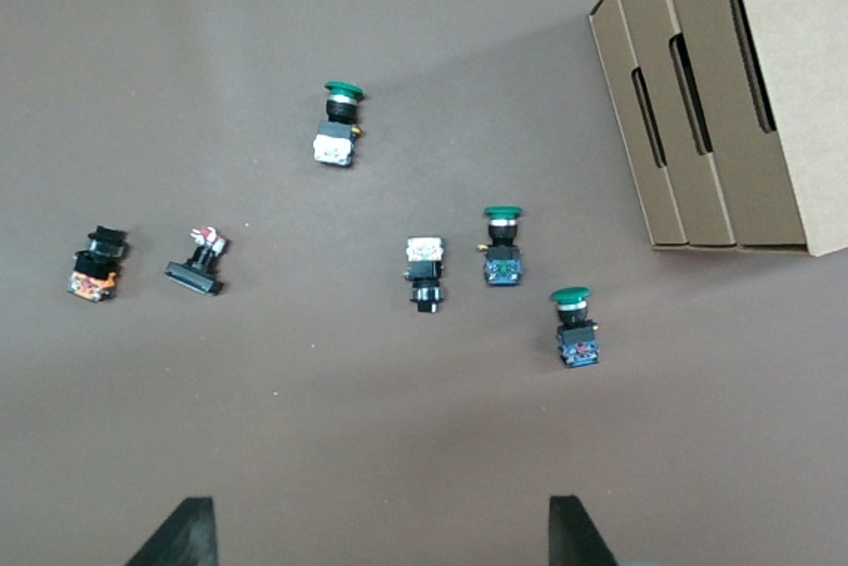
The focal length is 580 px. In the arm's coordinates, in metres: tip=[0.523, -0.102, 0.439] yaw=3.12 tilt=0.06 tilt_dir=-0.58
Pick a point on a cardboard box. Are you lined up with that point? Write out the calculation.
Cardboard box: at (746, 55)
Going straight down, the gripper lands at: (425, 327)
Gap right in the image ≈ 0.208 m
Gap up in the image ≈ 0.195 m
Image right, in the arm's axes = (cos(yaw), sin(yaw)) = (cos(3.12), sin(3.12)) = (-1.000, 0.022)
Image up, in the arm's axes = (-sin(yaw), cos(yaw)) = (-0.022, -1.000)
Move = gap right * image right + gap up * image up = 0.208 * (-1.000, 0.022) + 0.195 * (-0.022, -1.000) = (-0.212, -0.190) m
New position = tip + move = (0.523, -0.102) + (-0.212, -0.190) = (0.311, -0.292) m
Distance to move = sqrt((-0.212)^2 + (-0.190)^2) = 0.285 m
Lined up (within 0.02 m)? 0.285 >= 0.02, so no
